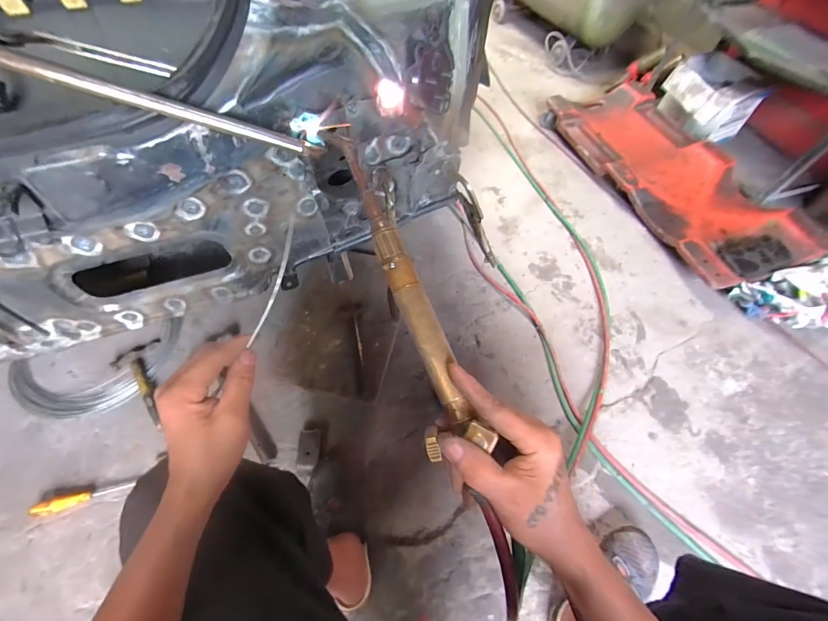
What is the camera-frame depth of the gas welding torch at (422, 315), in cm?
30.5
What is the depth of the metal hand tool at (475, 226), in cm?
65.9
